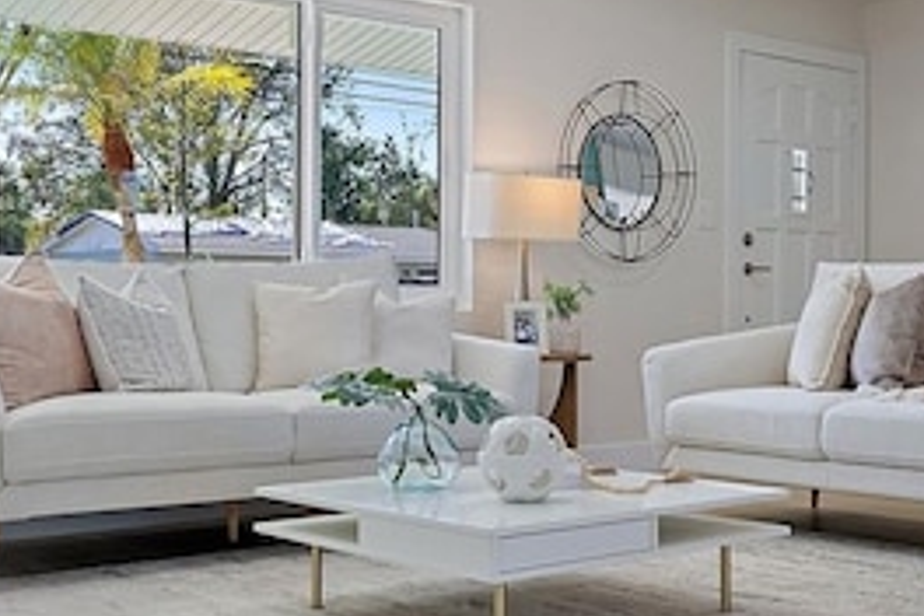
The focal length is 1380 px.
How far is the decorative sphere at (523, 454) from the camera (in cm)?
318.0
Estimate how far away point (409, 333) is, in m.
4.930
